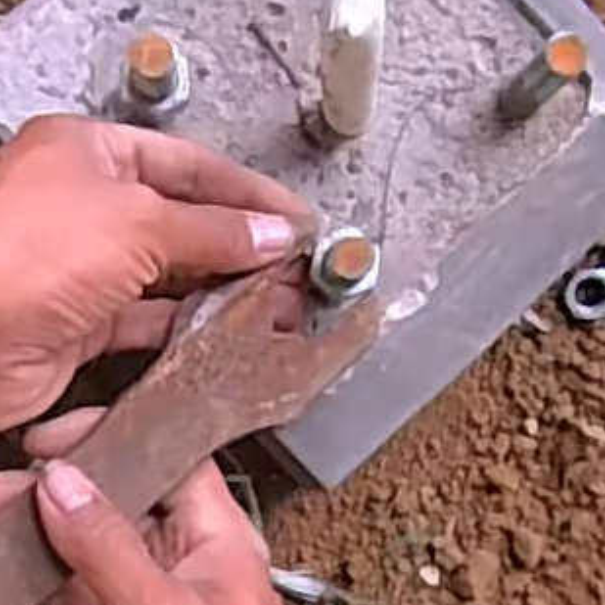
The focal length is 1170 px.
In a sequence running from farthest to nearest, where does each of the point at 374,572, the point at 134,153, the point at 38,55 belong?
1. the point at 374,572
2. the point at 38,55
3. the point at 134,153

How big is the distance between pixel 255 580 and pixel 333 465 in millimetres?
70

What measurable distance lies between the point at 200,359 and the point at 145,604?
0.287ft

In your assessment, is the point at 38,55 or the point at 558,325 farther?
the point at 558,325

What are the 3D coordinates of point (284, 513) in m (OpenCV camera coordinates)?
(-0.008, 0.096, 0.525)

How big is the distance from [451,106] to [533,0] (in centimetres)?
5.3

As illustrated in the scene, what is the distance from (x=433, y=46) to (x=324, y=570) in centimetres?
24.1

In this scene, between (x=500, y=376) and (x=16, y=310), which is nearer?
(x=16, y=310)

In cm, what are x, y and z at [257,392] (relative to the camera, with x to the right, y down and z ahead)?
(-1.5, 3.1, 39.9)

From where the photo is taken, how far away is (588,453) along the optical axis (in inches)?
21.87

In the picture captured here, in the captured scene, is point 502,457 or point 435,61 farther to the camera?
point 502,457

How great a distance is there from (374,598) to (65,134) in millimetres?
279

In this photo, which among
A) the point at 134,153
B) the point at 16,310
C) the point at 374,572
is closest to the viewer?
the point at 16,310

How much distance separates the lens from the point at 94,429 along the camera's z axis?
15.50 inches

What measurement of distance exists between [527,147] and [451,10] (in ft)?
0.199

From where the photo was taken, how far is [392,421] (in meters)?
0.437

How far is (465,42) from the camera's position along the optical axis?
456mm

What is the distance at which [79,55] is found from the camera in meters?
0.440

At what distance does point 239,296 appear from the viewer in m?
0.400

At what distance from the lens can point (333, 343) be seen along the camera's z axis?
40.3 centimetres

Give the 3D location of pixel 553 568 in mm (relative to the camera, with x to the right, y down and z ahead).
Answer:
(120, 127, 549)

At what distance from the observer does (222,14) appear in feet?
1.463

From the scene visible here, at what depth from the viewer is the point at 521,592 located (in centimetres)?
54.8
